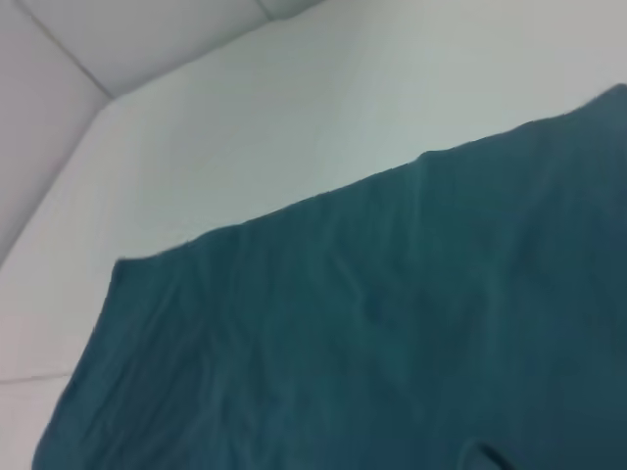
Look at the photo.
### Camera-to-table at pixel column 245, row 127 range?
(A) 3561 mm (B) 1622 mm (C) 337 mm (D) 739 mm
(D) 739 mm

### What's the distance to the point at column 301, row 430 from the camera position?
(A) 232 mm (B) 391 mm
(B) 391 mm

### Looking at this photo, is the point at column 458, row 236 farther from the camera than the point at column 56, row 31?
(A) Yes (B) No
(B) No

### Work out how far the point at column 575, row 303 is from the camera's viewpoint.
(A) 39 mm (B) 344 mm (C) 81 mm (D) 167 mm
(B) 344 mm

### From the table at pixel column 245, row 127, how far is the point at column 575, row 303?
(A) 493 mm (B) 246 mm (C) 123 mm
(A) 493 mm

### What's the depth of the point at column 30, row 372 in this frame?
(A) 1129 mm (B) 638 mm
(B) 638 mm

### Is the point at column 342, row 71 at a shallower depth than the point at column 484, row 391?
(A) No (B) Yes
(A) No

